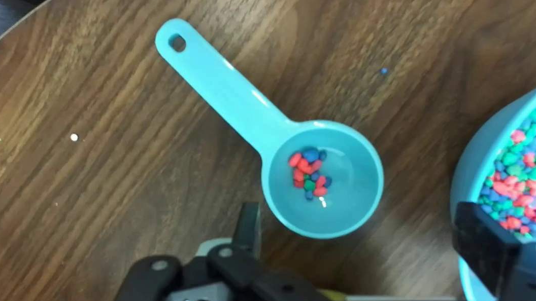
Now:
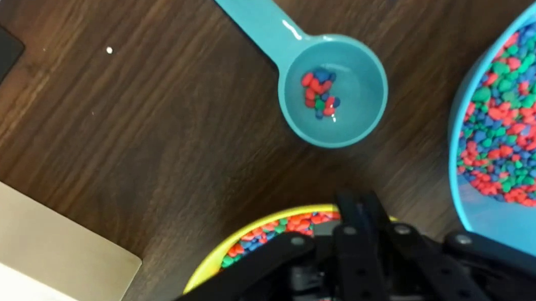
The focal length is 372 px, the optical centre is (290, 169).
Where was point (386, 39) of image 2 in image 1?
[379, 113]
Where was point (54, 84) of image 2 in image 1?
[11, 175]
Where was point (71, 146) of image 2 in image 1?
[32, 240]
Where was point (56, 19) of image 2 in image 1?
[13, 106]
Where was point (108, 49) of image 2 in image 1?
[73, 137]
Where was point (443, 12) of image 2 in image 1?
[438, 82]
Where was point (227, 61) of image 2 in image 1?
[207, 142]
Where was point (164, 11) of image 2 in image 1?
[135, 93]
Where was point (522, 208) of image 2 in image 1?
hidden
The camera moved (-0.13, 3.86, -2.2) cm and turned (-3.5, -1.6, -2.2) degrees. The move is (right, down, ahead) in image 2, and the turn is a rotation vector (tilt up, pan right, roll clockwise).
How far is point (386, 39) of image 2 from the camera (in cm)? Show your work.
Match in image 1: (379, 113)
Lens distortion: small
Corrected for the turn = (379, 113) rotated by (3.5, 1.6, 2.2) degrees = (394, 93)
Shift in y = 93 - 39 = 54 px
Pixels from centre = 93 - 169 = -76 px
Depth = (focal length · move down - pixels from centre · move ahead) / shift = (372 · 3.86 - (-76) · (-2.2)) / 54 = (1435.92 - 167.2) / 54 = 1268.72 / 54 = 23.5 cm
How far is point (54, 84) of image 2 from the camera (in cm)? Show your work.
Match in image 1: (11, 175)
Lens distortion: small
Corrected for the turn = (11, 175) rotated by (3.5, 1.6, 2.2) degrees = (27, 142)
Shift in y = 142 - 84 = 58 px
Pixels from centre = 142 - 169 = -27 px
Depth = (focal length · move down - pixels from centre · move ahead) / shift = (372 · 3.86 - (-27) · (-2.2)) / 58 = (1435.92 - 59.4) / 58 = 1376.52 / 58 = 23.7 cm
